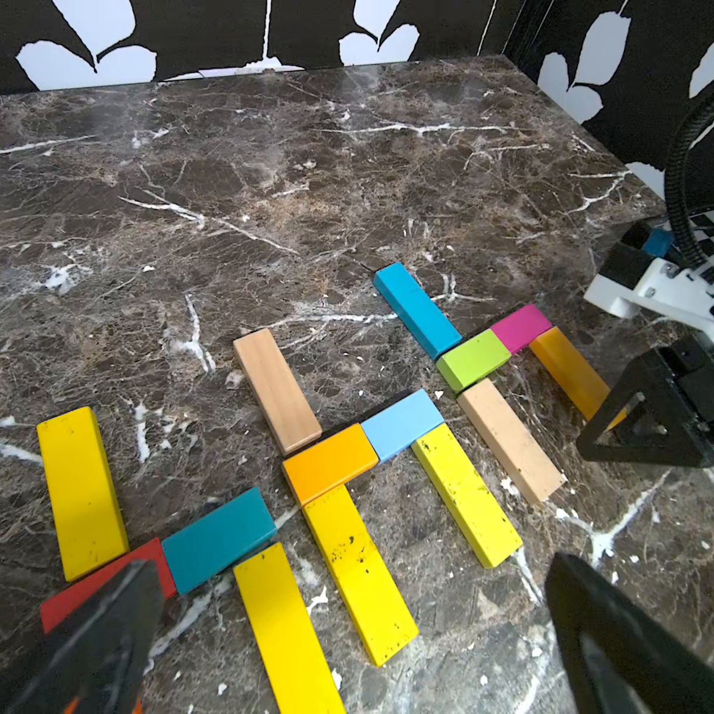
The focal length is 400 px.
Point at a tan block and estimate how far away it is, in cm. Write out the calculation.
Location: (275, 395)
Edges: (248, 334), (304, 445)
Size in pixels = √((304 - 248)² + (445 - 334)²) = 124 px
Real size ≈ 9.1 cm
Distance from the camera = focal length · real size / size in pixels = 400 · 9.1 / 124 = 29.4 cm
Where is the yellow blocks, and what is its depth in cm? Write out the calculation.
Location: (358, 568)
Edges: (337, 587), (385, 563)
Size in pixels = √((385 - 337)² + (587 - 563)²) = 54 px
Real size ≈ 3.1 cm
Distance from the camera = focal length · real size / size in pixels = 400 · 3.1 / 54 = 23.0 cm
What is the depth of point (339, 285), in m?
0.36
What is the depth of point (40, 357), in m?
0.28
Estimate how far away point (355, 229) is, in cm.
40.2
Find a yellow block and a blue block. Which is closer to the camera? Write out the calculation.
Yellow block: at (81, 489), depth ≈ 23.4 cm
Blue block: at (415, 309), depth ≈ 34.8 cm
Compare the depths: 23.4 < 34.8
Closer: yellow block
